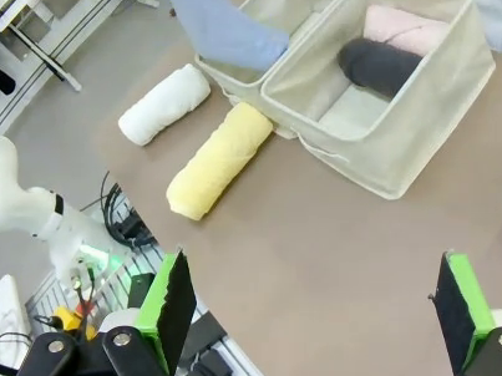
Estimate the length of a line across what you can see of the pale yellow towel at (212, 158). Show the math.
Real span ≈ 7.5 cm
Endpoints: (200, 148), (234, 176)
Apparent span = √((234 − 200)² + (176 − 148)²) = 44 px
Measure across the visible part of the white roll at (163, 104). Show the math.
Real span ≈ 8.1 cm
Endpoints: (152, 90), (175, 119)
Apparent span = √((175 − 152)² + (119 − 90)²) = 37 px
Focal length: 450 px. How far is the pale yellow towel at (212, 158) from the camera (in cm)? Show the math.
Depth = focal length × real span ÷ apparent span = 450 × 7.5 ÷ 44 = 76.7 cm
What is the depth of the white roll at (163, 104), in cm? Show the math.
Depth = focal length × real span ÷ apparent span = 450 × 8.1 ÷ 37 = 98.5 cm
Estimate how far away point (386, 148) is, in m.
0.55
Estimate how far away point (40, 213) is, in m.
0.87
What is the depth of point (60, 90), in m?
3.71
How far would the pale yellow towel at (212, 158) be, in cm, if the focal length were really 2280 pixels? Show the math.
Depth = focal length × real span ÷ apparent span = 2280 × 7.5 ÷ 44 = 388.6 cm
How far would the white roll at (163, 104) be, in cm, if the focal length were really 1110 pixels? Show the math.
Depth = focal length × real span ÷ apparent span = 1110 × 8.1 ÷ 37 = 243.0 cm
